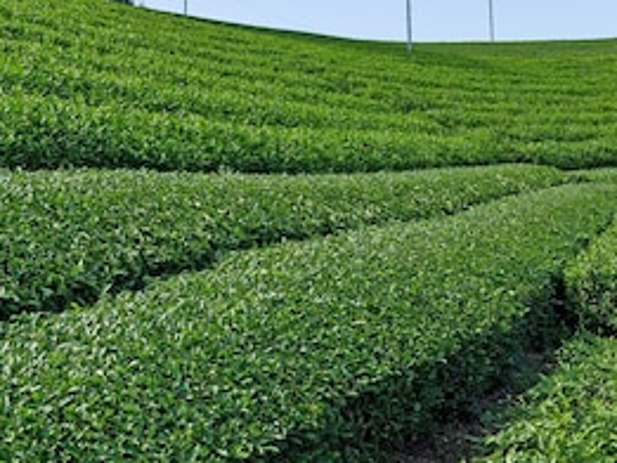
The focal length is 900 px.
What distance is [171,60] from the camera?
21.3m

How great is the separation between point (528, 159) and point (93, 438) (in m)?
21.8

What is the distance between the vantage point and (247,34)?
33.4 metres

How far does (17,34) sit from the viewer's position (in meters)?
17.9

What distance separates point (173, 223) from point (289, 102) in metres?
12.8

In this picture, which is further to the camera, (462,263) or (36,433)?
(462,263)

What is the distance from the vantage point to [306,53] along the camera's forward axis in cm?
3147

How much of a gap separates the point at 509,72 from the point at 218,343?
118 feet

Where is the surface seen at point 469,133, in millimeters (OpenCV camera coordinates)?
(4234, -2584, 25258)

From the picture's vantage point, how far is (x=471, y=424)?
23.6ft

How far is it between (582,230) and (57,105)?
7226 millimetres

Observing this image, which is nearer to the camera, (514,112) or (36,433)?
(36,433)

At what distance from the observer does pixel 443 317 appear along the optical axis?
22.6ft

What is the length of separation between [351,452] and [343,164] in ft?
36.8

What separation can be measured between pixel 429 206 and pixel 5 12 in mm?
11529

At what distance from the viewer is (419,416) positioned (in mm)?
6238

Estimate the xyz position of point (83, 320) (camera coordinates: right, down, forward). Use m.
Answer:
(-1.36, 0.53, 5.33)

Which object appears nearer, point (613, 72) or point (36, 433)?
point (36, 433)

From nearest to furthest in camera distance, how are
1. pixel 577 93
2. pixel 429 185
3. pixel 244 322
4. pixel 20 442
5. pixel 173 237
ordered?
1. pixel 20 442
2. pixel 244 322
3. pixel 173 237
4. pixel 429 185
5. pixel 577 93

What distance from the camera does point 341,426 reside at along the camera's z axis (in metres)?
5.06

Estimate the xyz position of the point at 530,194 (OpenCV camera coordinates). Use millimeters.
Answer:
(3621, -573, 15596)

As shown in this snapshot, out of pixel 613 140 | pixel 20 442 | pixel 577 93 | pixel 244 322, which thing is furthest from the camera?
pixel 577 93

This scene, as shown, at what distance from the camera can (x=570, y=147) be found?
2590 cm
